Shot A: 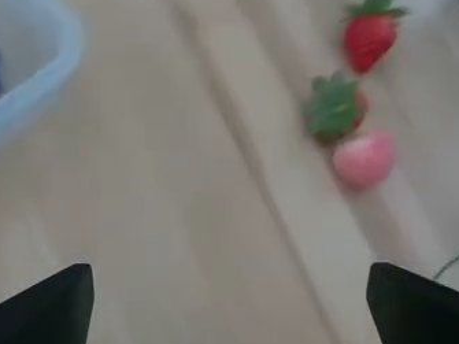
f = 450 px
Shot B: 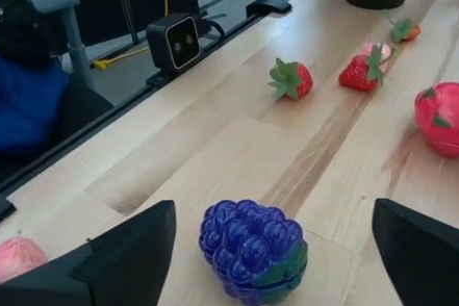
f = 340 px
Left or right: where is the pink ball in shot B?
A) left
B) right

A

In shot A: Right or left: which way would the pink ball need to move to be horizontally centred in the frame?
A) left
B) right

A

